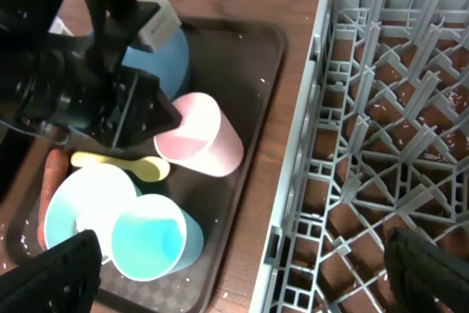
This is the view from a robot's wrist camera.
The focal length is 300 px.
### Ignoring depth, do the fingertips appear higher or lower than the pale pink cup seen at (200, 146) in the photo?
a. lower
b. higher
a.

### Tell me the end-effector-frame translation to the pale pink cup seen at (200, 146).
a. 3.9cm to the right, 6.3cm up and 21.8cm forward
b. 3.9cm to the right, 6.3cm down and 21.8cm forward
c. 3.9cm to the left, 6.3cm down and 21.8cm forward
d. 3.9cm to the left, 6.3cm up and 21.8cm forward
c.

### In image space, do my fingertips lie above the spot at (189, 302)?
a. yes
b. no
a.

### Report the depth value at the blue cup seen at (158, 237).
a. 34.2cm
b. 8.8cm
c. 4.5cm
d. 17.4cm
a.

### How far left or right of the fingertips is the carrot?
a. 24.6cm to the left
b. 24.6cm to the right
a.

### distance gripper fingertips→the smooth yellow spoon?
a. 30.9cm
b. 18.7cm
a.

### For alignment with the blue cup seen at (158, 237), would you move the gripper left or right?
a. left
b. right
a.

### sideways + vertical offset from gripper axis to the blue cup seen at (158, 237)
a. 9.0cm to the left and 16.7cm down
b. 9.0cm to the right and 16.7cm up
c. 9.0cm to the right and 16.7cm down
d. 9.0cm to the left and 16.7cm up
a.

